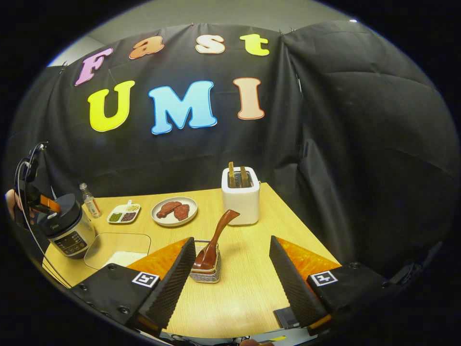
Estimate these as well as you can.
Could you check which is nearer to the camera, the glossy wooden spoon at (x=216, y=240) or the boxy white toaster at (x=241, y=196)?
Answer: The glossy wooden spoon
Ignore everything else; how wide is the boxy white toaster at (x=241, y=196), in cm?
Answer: 11.4 centimeters
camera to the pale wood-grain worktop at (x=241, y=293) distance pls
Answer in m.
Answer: 0.256 meters
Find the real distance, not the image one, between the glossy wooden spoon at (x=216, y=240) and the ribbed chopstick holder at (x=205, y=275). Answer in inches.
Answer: 4.0 inches
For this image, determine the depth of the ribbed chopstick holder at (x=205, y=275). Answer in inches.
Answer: 10.6 inches
